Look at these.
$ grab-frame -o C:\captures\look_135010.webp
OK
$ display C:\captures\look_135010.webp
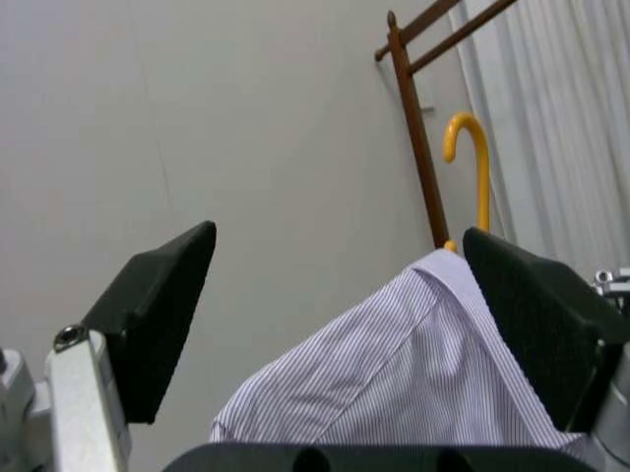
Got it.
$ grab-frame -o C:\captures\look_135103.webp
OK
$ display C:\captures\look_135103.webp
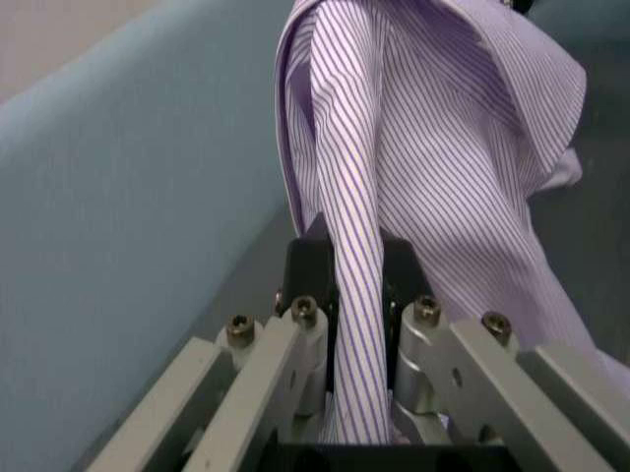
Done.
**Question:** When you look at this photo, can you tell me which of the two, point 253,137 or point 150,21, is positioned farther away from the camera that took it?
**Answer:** point 253,137

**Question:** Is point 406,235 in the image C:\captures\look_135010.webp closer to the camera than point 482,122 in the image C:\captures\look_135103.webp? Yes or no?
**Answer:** no

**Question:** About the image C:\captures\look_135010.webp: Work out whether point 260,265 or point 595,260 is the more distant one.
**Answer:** point 595,260

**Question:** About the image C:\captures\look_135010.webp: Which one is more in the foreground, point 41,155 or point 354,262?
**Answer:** point 41,155

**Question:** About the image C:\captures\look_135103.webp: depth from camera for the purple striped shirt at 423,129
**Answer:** 17.4 cm

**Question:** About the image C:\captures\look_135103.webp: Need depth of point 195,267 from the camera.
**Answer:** 63.7 cm

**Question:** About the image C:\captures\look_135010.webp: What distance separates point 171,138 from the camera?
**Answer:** 69.9 cm

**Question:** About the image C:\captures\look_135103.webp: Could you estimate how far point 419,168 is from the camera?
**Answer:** 17.2 cm

